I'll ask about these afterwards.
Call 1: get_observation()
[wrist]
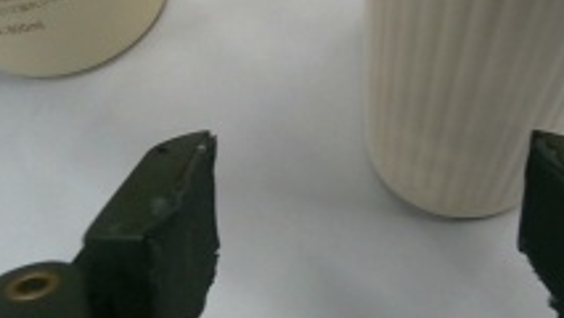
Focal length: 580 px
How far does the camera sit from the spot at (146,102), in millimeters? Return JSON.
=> {"estimate_mm": 200}
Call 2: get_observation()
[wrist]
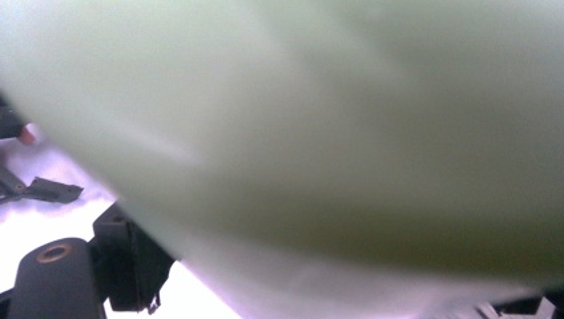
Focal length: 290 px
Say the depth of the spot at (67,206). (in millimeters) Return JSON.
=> {"estimate_mm": 291}
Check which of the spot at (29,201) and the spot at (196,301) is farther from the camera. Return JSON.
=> {"estimate": "spot at (29,201)"}
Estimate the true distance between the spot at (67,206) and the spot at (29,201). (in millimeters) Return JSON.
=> {"estimate_mm": 39}
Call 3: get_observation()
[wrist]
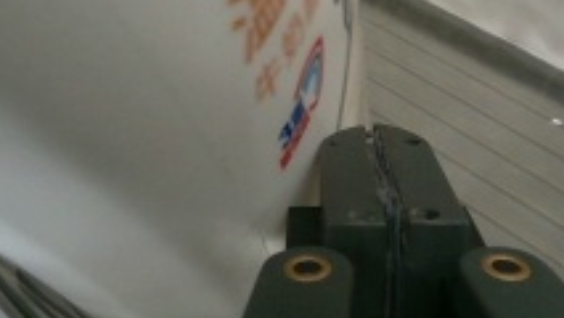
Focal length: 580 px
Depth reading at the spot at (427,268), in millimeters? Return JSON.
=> {"estimate_mm": 78}
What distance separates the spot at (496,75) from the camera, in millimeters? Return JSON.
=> {"estimate_mm": 187}
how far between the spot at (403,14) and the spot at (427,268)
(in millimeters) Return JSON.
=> {"estimate_mm": 145}
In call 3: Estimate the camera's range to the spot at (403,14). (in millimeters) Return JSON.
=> {"estimate_mm": 204}
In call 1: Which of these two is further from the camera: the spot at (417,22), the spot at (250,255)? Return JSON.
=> {"estimate": "spot at (250,255)"}
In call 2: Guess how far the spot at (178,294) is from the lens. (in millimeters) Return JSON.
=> {"estimate_mm": 248}
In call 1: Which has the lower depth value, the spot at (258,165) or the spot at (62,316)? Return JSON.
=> {"estimate": "spot at (62,316)"}
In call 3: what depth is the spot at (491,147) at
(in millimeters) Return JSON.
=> {"estimate_mm": 176}
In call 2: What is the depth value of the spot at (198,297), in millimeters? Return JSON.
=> {"estimate_mm": 248}
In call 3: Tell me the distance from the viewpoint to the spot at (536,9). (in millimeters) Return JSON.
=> {"estimate_mm": 174}
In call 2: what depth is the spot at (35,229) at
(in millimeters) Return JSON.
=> {"estimate_mm": 276}
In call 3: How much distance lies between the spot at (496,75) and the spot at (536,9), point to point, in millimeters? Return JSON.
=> {"estimate_mm": 24}
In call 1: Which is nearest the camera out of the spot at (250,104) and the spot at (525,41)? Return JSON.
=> {"estimate": "spot at (525,41)"}
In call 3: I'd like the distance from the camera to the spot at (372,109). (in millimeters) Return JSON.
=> {"estimate_mm": 189}
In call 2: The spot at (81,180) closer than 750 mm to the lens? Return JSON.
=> {"estimate": true}
